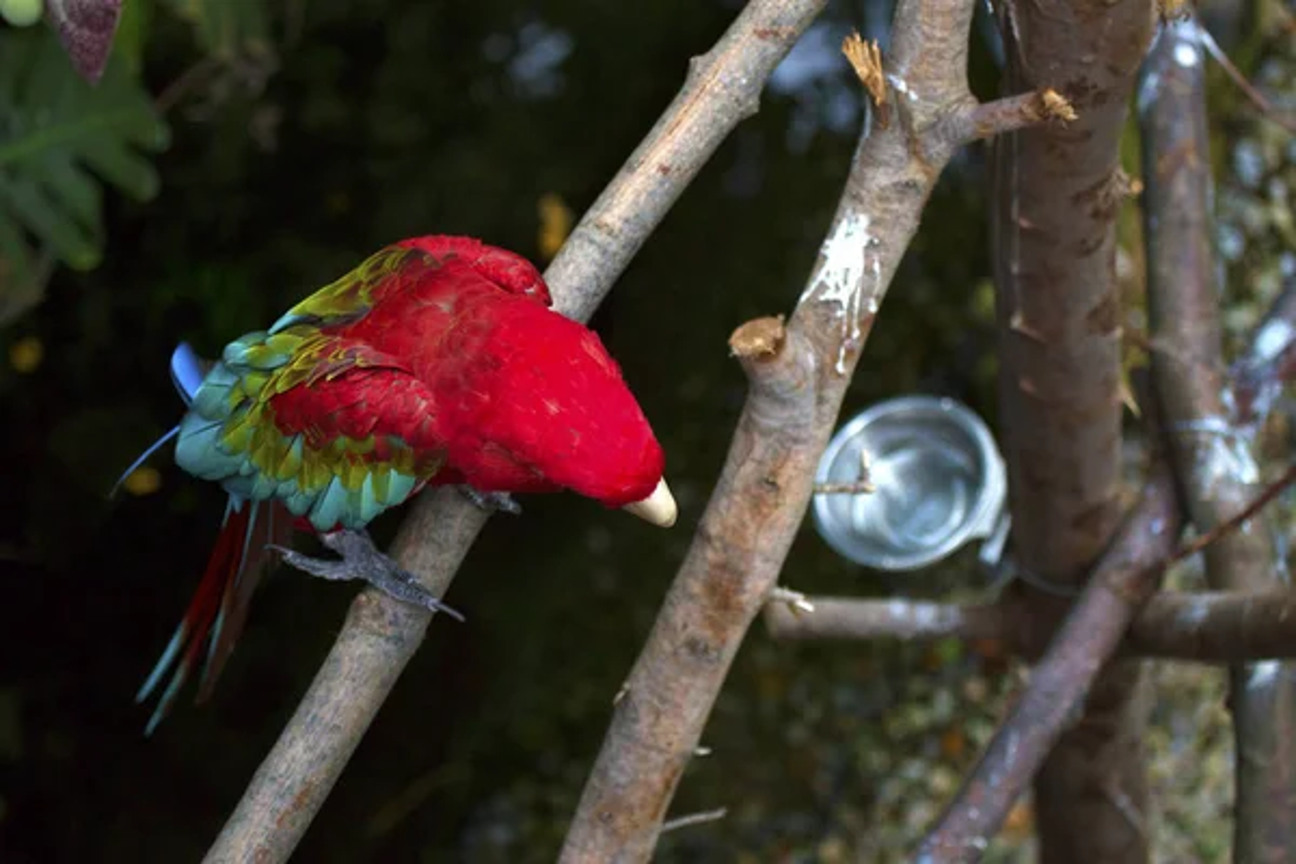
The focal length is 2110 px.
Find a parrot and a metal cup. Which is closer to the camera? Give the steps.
Parrot: at (392, 426), depth ≈ 108.0 cm
Metal cup: at (912, 484), depth ≈ 174.3 cm
Compare the depths: 108.0 < 174.3
Closer: parrot
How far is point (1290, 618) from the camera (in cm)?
126.6
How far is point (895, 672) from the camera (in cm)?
230.7
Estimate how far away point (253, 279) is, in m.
2.097
